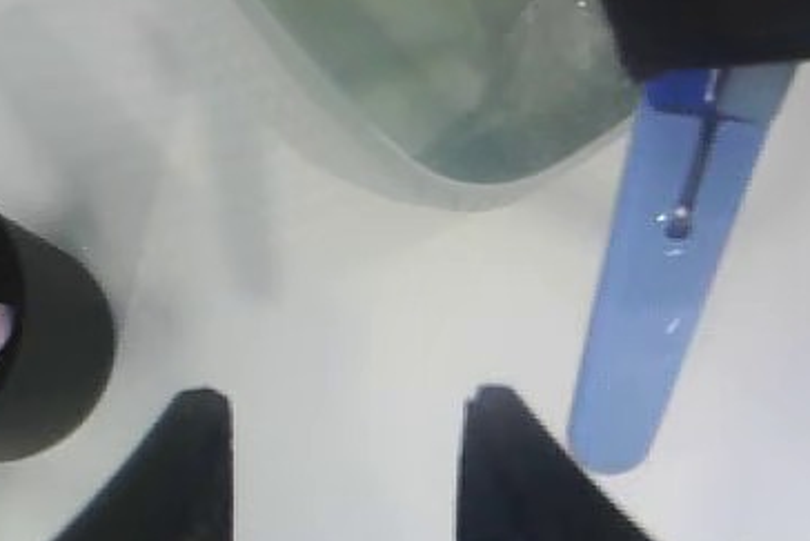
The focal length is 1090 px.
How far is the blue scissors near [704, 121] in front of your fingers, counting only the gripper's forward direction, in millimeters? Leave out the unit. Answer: 49
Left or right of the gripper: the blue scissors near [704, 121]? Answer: right
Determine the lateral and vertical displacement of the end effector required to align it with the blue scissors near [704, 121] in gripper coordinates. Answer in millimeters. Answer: right: 52, up: 24
